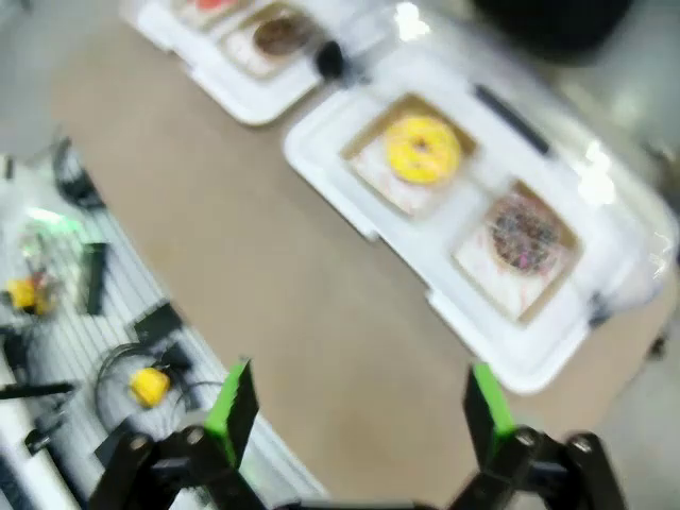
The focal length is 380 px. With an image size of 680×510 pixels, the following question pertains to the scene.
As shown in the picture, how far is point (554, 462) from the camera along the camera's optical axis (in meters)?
0.079

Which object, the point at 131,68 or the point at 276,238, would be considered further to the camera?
the point at 131,68

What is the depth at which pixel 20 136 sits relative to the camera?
1.408m

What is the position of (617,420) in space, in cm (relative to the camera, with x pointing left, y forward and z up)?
(-112.4, 118.4, -63.9)

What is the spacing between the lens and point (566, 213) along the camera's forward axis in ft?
1.545

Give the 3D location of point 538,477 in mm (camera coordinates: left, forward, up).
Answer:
(-52, 81, -56)

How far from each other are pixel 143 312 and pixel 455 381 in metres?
0.547

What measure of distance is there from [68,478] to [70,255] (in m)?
0.495

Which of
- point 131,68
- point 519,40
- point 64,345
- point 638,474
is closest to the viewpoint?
point 519,40

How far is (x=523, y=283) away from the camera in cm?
45.5

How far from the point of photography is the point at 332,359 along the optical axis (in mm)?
468

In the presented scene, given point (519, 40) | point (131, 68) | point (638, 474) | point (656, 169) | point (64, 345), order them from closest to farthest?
point (656, 169), point (519, 40), point (131, 68), point (64, 345), point (638, 474)

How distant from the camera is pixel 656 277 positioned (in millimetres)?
439

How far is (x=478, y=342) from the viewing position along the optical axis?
17.01 inches

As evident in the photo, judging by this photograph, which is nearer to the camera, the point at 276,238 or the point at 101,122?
the point at 276,238

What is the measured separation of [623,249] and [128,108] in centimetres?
82.8

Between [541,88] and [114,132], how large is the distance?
0.718 meters

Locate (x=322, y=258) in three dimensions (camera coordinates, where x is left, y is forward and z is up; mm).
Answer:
(24, 493, 5)

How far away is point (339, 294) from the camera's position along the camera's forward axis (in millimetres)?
482

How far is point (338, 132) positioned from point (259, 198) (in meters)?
0.142

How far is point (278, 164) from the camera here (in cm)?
52.2

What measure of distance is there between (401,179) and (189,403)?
1.646 ft

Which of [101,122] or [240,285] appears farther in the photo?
[101,122]
